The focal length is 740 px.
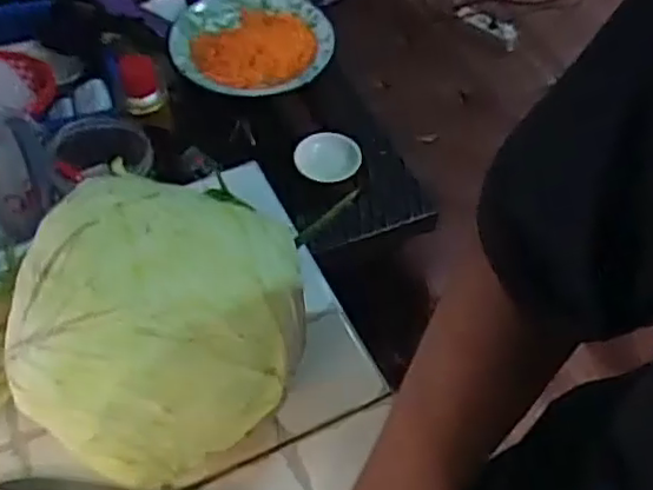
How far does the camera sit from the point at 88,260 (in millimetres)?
424

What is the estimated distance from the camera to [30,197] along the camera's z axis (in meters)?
0.650

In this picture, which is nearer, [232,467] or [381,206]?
[232,467]

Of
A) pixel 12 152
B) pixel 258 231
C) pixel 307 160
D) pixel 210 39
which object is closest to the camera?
pixel 258 231

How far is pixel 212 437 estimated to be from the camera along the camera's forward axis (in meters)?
0.437

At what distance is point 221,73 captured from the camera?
93.7cm

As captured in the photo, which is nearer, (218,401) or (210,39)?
(218,401)

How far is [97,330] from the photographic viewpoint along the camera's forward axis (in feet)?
1.359

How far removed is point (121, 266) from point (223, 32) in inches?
24.82

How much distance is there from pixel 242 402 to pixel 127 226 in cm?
12.3

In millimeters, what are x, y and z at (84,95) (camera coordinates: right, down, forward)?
(-267, -164, 831)

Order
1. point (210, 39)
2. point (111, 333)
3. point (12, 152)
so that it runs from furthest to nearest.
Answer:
point (210, 39) > point (12, 152) > point (111, 333)

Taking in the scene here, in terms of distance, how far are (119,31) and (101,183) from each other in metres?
0.456

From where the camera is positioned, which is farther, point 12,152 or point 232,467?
point 12,152

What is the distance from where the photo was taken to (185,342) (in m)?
0.425

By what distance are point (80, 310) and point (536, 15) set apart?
6.890 ft

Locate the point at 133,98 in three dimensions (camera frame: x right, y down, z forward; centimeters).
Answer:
(-18.7, -14.2, 73.2)

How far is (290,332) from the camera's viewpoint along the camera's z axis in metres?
0.457

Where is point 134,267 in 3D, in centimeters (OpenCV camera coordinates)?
(-10.9, 1.3, 42.6)

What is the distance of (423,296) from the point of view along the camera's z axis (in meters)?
1.077

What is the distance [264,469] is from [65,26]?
617 millimetres

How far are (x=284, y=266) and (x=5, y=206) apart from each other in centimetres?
33.1

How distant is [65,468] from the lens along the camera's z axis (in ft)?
1.613
